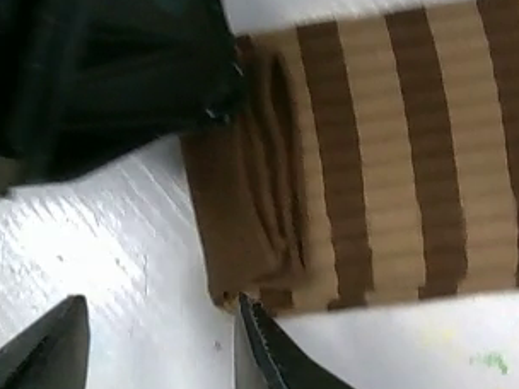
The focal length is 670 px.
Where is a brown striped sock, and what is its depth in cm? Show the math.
Position in the image: (513, 139)
Edge pixels: (446, 4), (470, 293)
Size in the image = √((470 - 446)² + (293 - 4)²) = 290 px
Real size ≈ 8.2 cm
Depth = focal length × real size / size in the image = 670 × 8.2 / 290 = 18.9 cm
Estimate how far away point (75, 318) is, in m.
0.138
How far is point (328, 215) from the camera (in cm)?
19.1
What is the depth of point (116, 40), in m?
0.143
